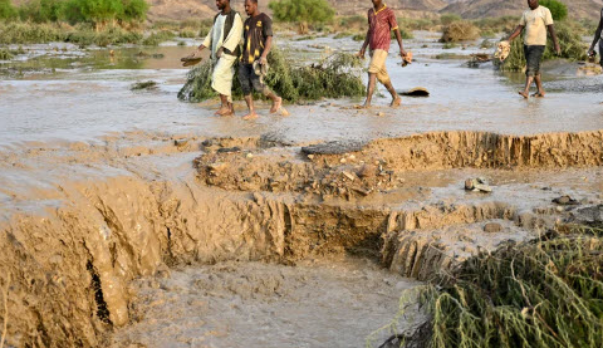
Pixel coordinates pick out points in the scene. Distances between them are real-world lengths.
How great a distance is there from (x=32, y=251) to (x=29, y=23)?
50.9 meters

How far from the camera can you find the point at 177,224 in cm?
660

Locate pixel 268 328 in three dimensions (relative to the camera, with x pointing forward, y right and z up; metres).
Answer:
(5.40, -0.25, -1.17)

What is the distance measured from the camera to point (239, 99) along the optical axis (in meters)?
12.3

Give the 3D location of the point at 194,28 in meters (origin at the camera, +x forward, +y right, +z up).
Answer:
(64.24, -9.70, 13.20)

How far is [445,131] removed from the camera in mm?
8283

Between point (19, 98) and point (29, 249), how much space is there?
8008 mm

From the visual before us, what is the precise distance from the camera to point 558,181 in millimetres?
7394

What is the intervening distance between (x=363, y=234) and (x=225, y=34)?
4338 millimetres

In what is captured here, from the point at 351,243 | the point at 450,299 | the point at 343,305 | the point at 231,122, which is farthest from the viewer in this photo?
the point at 231,122

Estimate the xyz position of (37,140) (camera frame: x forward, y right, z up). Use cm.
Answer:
(823, -300, 39)

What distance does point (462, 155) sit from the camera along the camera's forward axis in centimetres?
820

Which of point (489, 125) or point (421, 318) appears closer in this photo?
point (421, 318)

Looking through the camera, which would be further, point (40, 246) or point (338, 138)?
point (338, 138)

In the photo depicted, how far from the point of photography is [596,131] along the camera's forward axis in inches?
325

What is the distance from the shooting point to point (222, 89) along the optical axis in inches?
399

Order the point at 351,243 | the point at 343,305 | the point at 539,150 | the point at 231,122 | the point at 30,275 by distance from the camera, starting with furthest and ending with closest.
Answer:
the point at 231,122, the point at 539,150, the point at 351,243, the point at 343,305, the point at 30,275

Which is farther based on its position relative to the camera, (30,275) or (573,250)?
(30,275)

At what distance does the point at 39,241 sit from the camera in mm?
5077

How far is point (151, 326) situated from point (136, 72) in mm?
13987

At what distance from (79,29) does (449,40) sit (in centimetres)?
2825

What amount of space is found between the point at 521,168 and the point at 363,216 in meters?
2.37

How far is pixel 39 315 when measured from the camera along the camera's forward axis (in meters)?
4.66
